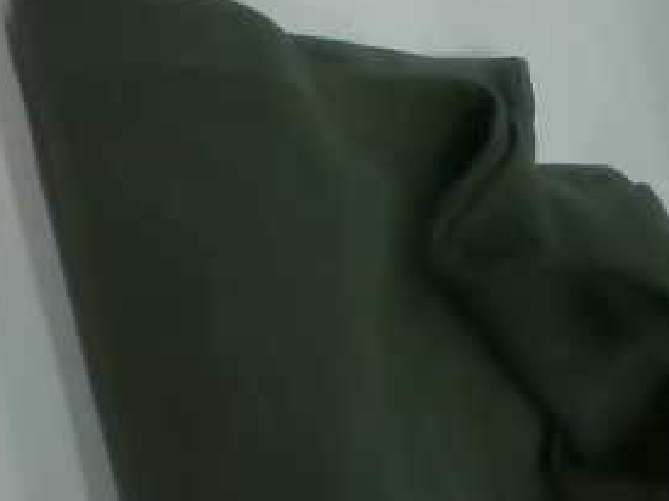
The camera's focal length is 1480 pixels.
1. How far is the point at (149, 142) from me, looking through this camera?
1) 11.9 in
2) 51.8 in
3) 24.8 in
1
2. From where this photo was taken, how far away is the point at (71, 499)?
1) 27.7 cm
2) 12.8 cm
1
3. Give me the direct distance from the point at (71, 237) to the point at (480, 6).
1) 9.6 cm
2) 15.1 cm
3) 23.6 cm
3
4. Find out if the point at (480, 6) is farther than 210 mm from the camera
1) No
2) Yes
2
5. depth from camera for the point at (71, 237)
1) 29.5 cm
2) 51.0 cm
1
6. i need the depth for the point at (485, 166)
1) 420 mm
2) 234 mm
1
